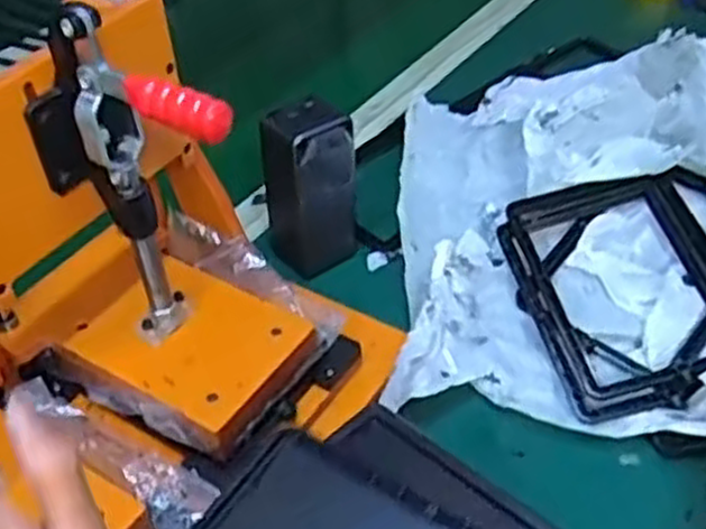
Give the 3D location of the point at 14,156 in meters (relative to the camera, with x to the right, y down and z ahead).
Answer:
(-0.182, -0.058, 0.457)

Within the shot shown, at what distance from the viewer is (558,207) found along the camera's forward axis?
2.165 feet

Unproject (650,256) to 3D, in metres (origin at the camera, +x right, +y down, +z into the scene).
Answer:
(0.210, -0.006, 0.629)

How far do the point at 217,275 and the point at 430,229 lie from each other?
186 mm

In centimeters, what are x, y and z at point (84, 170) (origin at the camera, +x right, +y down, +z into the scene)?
(-15.3, -5.3, 48.5)

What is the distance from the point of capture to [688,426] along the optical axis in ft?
1.768

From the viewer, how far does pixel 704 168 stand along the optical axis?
645mm

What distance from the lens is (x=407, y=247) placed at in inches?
26.45

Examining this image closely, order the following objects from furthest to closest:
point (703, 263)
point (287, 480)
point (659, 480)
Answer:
point (703, 263)
point (659, 480)
point (287, 480)

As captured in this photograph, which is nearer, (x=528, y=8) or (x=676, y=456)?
(x=676, y=456)

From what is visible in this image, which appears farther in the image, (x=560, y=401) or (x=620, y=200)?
(x=620, y=200)

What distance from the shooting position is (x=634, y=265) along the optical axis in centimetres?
61.7

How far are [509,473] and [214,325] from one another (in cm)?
20.9

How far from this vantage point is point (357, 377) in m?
0.597

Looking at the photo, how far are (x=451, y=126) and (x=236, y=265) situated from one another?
0.822 ft

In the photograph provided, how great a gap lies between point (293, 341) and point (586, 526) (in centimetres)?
21.0

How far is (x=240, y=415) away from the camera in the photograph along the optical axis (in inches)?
20.53

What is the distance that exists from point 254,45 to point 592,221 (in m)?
0.708

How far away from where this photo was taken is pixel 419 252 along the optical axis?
671mm

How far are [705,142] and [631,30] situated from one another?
39.2cm

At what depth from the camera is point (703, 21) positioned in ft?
3.250

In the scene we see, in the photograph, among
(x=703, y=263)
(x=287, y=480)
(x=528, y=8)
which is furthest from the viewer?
(x=528, y=8)

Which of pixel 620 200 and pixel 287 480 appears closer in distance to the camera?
pixel 287 480
